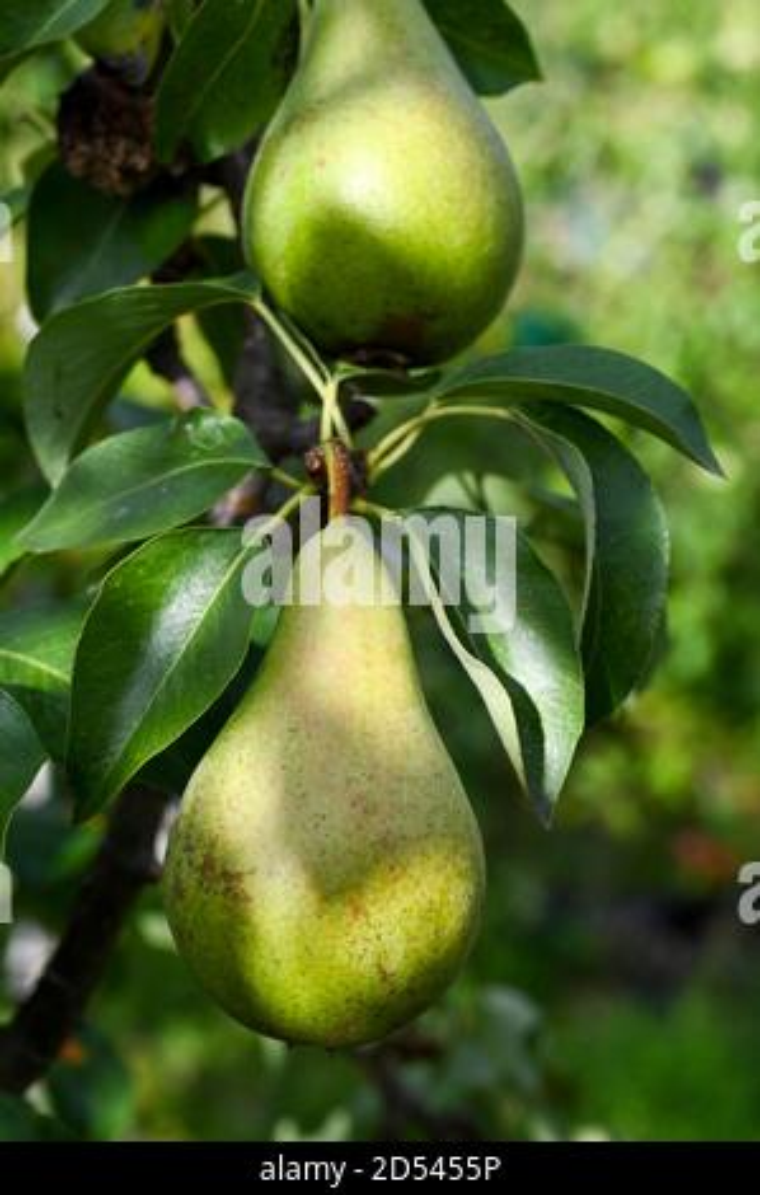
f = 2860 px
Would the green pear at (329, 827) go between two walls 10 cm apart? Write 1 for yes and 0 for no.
1
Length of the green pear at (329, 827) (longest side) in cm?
about 10.5 cm
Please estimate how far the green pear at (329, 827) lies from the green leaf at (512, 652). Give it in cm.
about 7.3 cm
